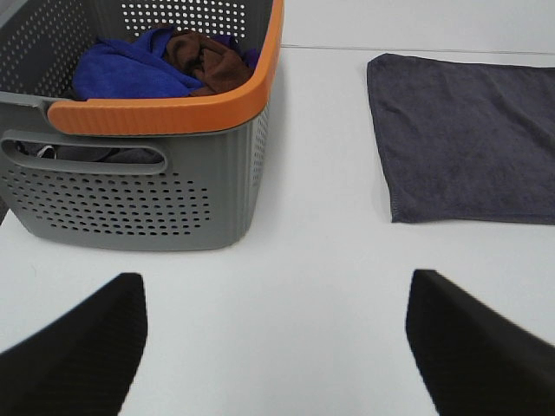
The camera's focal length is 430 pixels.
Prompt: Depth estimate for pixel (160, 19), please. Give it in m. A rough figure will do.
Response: 0.61 m

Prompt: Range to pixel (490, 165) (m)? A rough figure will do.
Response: 0.53 m

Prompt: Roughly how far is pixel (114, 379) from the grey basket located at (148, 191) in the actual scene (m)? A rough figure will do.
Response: 0.26 m

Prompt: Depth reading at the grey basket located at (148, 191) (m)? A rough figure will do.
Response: 0.35 m

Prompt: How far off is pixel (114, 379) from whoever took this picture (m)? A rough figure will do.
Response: 0.10 m

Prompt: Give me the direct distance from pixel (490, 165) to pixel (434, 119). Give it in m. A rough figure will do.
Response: 0.10 m

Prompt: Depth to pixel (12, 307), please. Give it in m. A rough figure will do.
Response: 0.39 m

